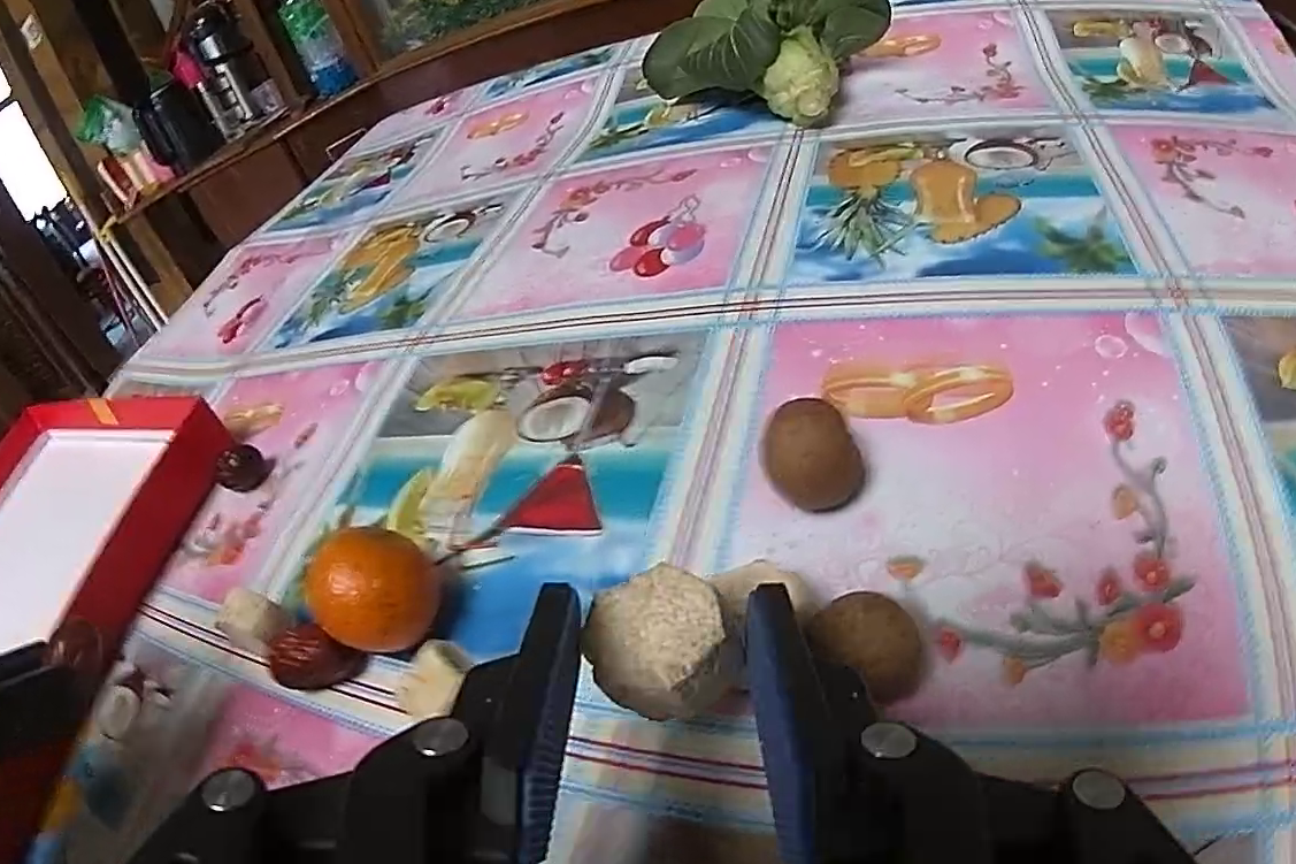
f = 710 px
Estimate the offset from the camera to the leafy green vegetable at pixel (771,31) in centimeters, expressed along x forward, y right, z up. (31.6, 5.7, 20.2)
